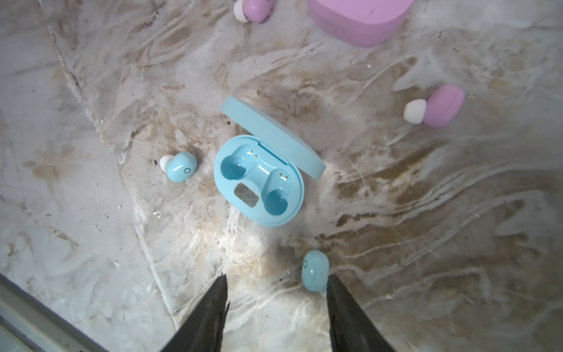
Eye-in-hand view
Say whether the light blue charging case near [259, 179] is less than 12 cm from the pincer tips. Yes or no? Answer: yes
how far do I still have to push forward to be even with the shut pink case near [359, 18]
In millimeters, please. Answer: about 63 mm
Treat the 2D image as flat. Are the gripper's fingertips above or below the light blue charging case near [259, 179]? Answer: below
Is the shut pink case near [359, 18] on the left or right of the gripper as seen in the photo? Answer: right
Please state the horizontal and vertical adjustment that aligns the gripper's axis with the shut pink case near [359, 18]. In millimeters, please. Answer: right: 45 mm, then up: 109 mm
